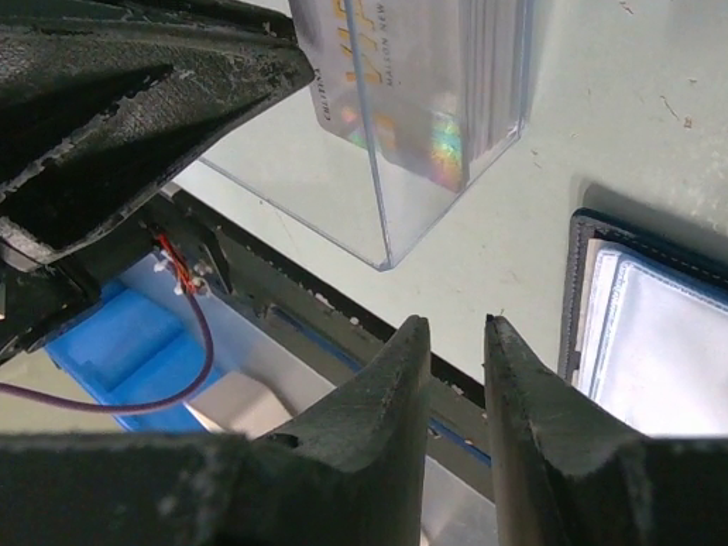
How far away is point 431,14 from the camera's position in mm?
130

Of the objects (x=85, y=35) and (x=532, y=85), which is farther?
(x=532, y=85)

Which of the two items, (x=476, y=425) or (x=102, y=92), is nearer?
(x=102, y=92)

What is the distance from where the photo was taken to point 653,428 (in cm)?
21.3

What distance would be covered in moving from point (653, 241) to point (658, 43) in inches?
2.28

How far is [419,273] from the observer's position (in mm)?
279

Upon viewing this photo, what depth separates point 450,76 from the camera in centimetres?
13.8

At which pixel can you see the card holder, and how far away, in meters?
(701,350), 0.167 meters

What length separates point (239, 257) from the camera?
437 millimetres

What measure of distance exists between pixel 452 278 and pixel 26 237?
0.16 m

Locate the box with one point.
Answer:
[405,225]

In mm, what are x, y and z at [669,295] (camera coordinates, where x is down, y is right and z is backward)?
(7, 87, -162)

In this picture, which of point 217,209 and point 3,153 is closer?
point 3,153

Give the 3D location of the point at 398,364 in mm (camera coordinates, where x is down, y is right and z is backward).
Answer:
(16, 6, -107)

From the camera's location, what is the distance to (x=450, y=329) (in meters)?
0.29

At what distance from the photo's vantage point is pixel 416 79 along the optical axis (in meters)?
0.15

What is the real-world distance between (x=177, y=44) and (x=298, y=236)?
0.687 feet

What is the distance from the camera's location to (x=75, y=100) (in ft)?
0.47

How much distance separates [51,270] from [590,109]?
401 mm
